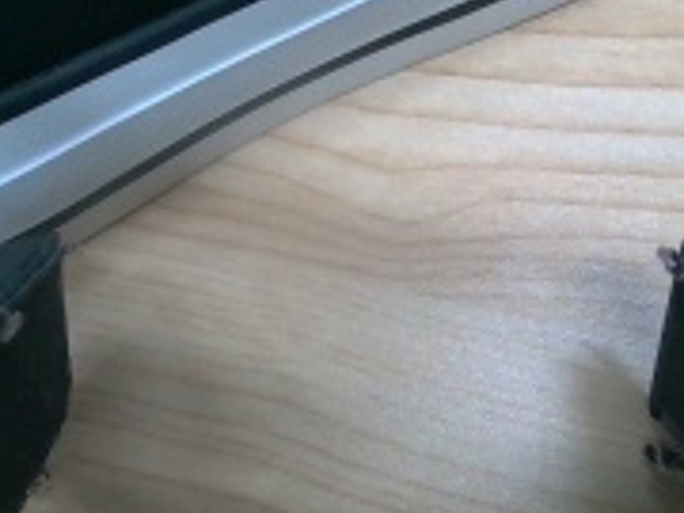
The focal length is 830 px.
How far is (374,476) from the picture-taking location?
4.02 inches

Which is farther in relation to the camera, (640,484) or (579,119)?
(579,119)

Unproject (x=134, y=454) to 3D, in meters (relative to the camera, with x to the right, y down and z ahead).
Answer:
(-0.026, 0.025, 0.101)

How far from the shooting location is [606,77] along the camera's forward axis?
133 millimetres

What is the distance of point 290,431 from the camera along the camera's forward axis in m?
0.104

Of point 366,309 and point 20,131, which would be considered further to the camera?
point 366,309

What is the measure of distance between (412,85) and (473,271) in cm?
3.3

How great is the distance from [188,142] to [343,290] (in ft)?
0.095

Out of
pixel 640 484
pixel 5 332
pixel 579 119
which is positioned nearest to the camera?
pixel 5 332

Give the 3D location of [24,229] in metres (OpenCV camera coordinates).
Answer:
(-0.039, -0.003, 0.098)

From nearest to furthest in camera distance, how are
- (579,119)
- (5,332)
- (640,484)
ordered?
(5,332)
(640,484)
(579,119)

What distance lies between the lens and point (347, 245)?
116mm

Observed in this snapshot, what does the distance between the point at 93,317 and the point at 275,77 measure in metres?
0.040

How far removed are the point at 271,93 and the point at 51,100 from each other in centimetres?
3.2

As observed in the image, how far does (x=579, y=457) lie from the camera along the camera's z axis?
0.345ft

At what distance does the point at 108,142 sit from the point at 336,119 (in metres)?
0.040

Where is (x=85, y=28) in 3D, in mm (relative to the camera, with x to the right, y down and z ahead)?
(-28, -25, 89)

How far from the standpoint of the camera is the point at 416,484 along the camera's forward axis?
0.102 meters

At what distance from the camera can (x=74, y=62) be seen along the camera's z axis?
91 millimetres

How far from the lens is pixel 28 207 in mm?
97

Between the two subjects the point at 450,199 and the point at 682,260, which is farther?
the point at 450,199

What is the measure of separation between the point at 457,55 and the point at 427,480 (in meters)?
0.068

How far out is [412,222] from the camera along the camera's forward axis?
11.9 cm
